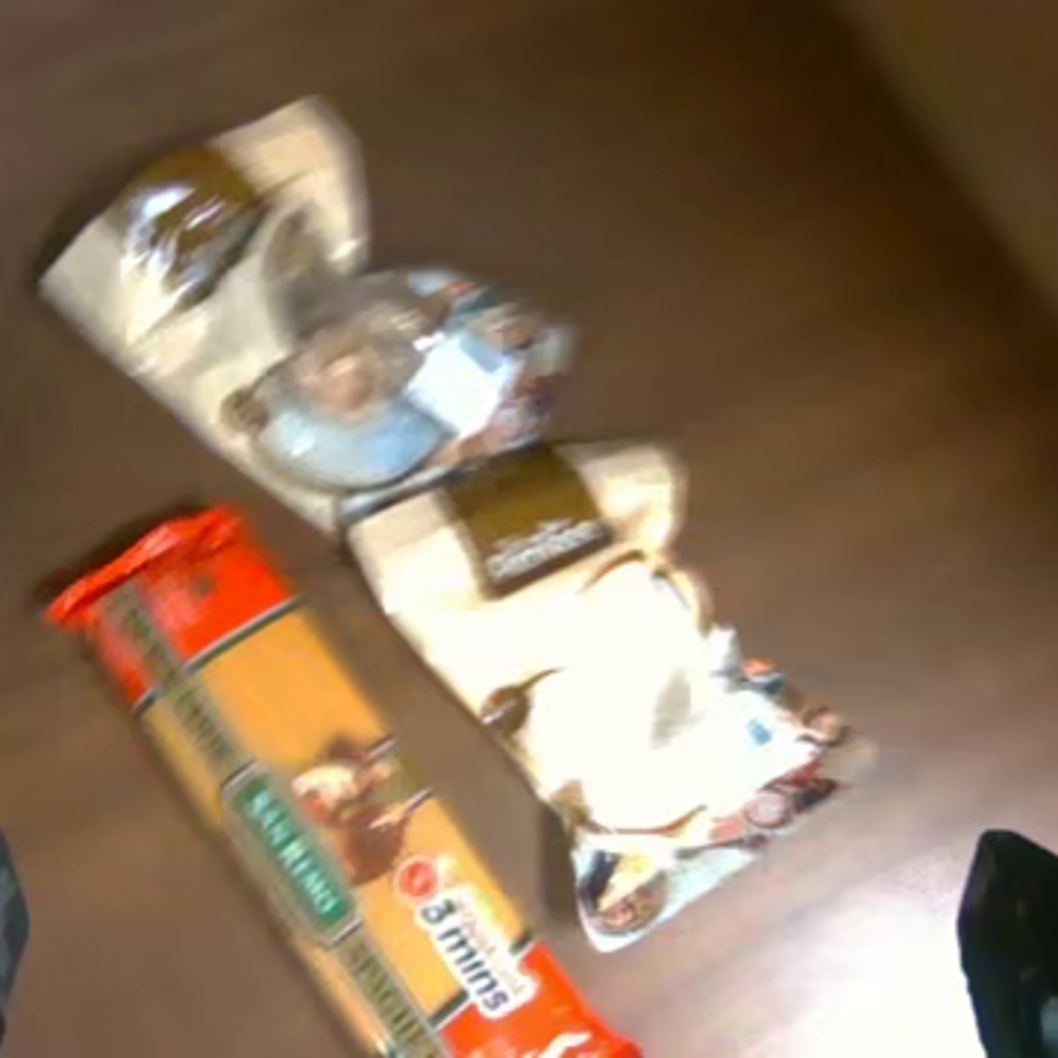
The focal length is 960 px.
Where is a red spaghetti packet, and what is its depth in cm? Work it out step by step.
Pixel: (439, 980)
Opposite edges: (263, 889), (409, 779)
Size in pixels = sqrt((409 - 263)^2 + (889 - 779)^2) = 183 px
Physical size: about 7.5 cm
Depth = focal length * physical size / size in pixels = 960 * 7.5 / 183 = 39.3 cm
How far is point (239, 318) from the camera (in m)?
0.467
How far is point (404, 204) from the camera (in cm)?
53.7
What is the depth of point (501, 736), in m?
0.450
